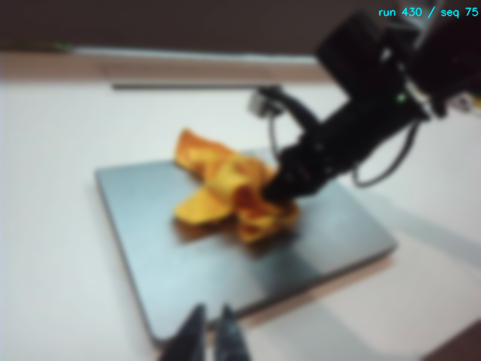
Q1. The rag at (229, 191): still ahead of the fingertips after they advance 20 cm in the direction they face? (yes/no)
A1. Yes.

